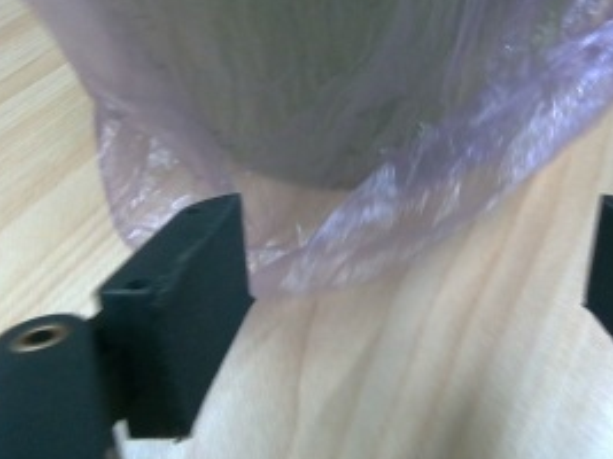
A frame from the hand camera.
(1) Tell me how much more distant point <86, 232> is than point <393, 281>.
Options: 54 millimetres | 25 millimetres
Solution: 25 millimetres
(2) Is it the bag located at <352, 230> or point <106, 333> that's closer to the camera?
Options: point <106, 333> | the bag located at <352, 230>
Solution: point <106, 333>
(3) Which has the larger distance to the camera, point <216, 340> or point <458, 161>?
Options: point <216, 340> | point <458, 161>
Solution: point <458, 161>
(4) Can you tell if point <317, 223> is more than 230 millimetres away from the camera?
Options: No | Yes
Solution: No
(5) Please verify whether the lens is less than 270 millimetres from point <568, 441>.
Options: Yes | No
Solution: Yes
(6) Can you measure the bag located at <352, 230> to point <86, 232>?
Options: 86 millimetres | 59 millimetres
Solution: 86 millimetres
(7) how far between point <317, 223> and point <458, 161>
Options: 33 millimetres | 52 millimetres | 21 millimetres
Solution: 52 millimetres
